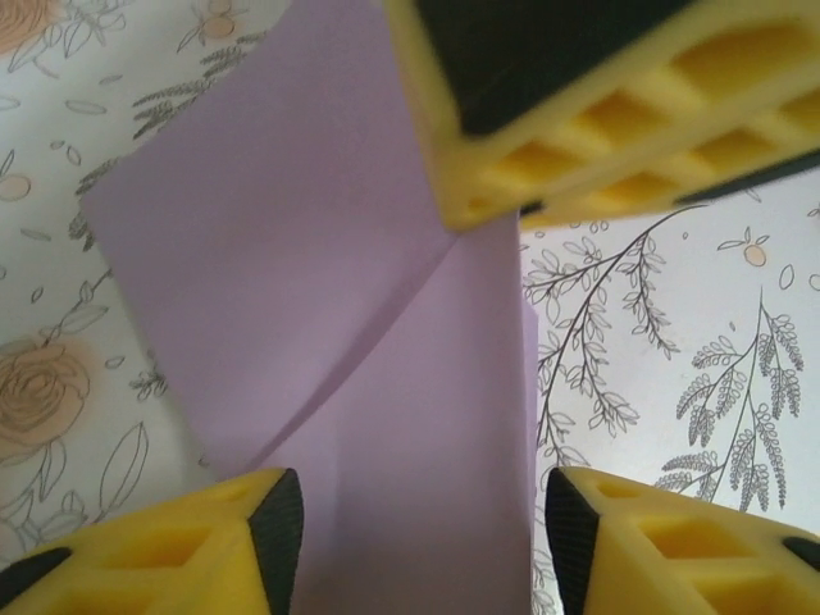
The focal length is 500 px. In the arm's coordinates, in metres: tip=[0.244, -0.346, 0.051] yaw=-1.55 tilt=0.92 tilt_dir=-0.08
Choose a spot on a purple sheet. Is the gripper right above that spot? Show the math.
Purple sheet: pixel (337, 340)
Going straight down, the gripper lands at: (415, 498)
Gap right in the picture: about -0.019 m
Gap up in the picture: about 0.039 m
Picture right, in the arm's axes = (cos(yaw), sin(yaw)) = (cos(-1.55), sin(-1.55)) = (0.021, -1.000)
Picture up, in the arm's axes = (-sin(yaw), cos(yaw)) = (1.000, 0.021)
Move = gap right * picture right + gap up * picture up = -0.019 * (0.021, -1.000) + 0.039 * (1.000, 0.021) = (0.039, 0.020) m
New position = tip + move = (0.244, -0.346) + (0.039, 0.020) = (0.283, -0.326) m
Length of the move = sqrt(0.039^2 + 0.020^2) = 0.044 m
Lined up (within 0.02 m)? 0.044 >= 0.02, so no
